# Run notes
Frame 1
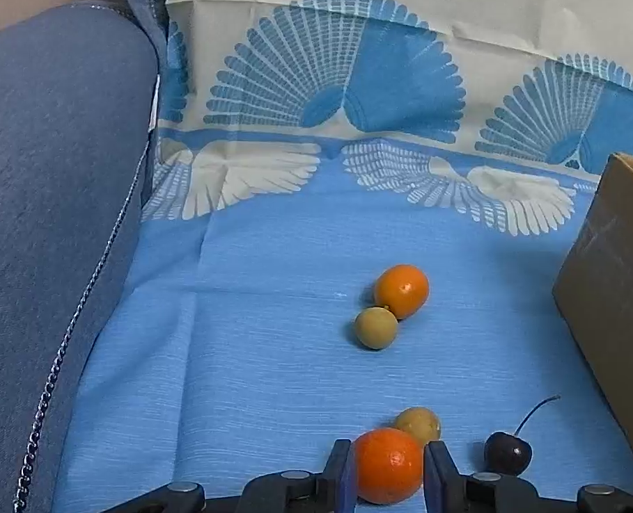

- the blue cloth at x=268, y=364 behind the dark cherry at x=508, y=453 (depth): 6 cm
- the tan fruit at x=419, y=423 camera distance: 26 cm
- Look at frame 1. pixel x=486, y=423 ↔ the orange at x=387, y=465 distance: 10 cm
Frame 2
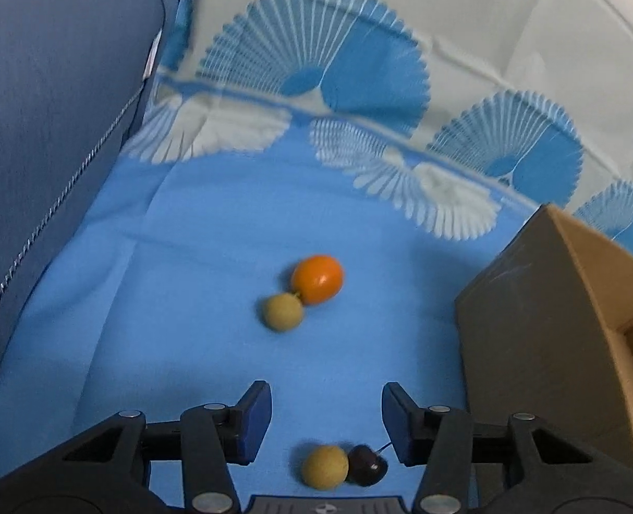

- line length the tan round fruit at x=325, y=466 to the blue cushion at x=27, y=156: 26 cm
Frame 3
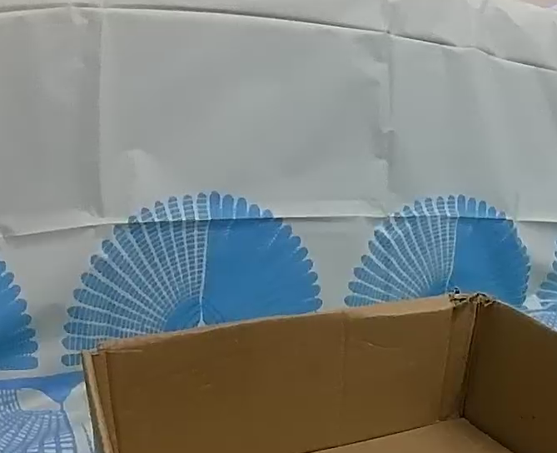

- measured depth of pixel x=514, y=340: 41 cm
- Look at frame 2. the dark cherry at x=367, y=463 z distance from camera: 21 cm
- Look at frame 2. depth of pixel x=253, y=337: 26 cm
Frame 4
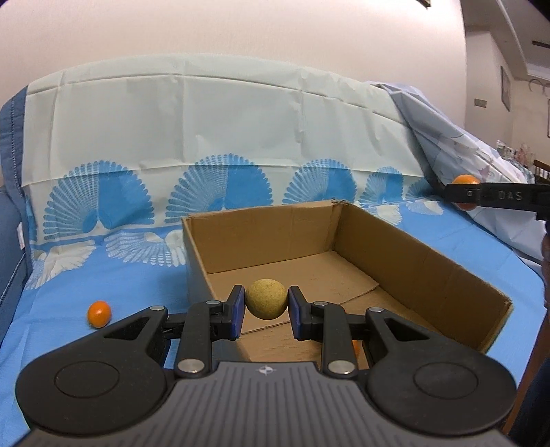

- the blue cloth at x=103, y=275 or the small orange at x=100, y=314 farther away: the blue cloth
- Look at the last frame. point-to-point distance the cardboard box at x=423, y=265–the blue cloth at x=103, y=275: 53 cm
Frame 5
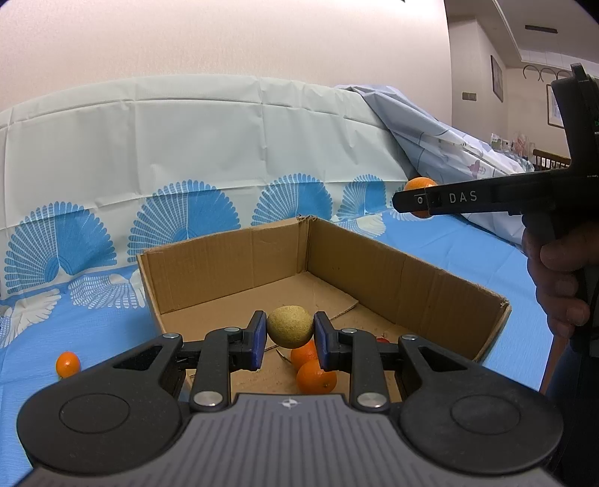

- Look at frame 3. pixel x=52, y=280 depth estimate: 56 cm
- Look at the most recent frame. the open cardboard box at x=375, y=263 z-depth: 38 cm
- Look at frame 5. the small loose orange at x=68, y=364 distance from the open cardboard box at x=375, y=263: 45 cm
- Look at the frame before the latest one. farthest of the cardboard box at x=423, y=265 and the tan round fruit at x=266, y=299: the cardboard box
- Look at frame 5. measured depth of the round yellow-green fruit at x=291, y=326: 14 cm
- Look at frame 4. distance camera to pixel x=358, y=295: 37 cm
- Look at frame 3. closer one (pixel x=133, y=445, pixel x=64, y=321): pixel x=133, y=445
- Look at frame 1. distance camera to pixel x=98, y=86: 34 cm
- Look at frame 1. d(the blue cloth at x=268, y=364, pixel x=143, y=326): 9 cm
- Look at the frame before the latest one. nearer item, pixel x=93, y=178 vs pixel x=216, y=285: pixel x=216, y=285
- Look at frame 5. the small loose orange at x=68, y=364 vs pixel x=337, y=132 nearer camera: the small loose orange at x=68, y=364
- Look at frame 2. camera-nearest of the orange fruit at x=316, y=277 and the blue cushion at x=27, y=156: the blue cushion
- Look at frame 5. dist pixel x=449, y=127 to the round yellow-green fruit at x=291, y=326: 110 cm
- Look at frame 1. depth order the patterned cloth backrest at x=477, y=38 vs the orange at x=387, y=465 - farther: the patterned cloth backrest
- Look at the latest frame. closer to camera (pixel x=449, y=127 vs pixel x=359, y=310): pixel x=359, y=310
